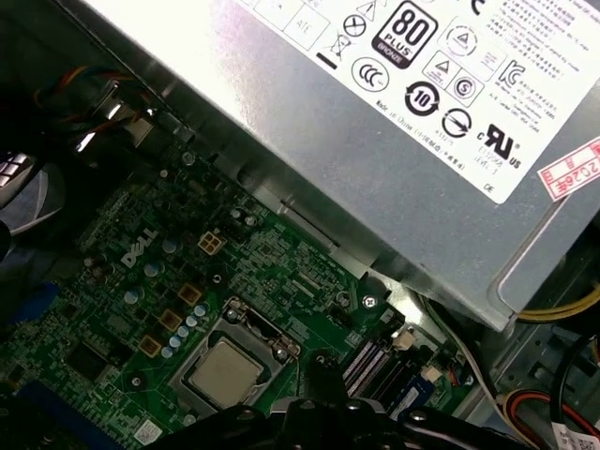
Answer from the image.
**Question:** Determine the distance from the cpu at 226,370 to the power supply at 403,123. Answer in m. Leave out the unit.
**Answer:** 0.178

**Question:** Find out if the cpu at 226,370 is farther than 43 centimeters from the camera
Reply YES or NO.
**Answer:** NO

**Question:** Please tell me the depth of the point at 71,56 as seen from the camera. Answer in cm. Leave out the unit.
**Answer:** 13.9

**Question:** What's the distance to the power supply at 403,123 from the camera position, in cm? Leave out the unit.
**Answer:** 7.2

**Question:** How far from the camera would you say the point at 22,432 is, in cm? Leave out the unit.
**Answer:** 18.1

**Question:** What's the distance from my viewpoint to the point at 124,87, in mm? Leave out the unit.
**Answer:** 175

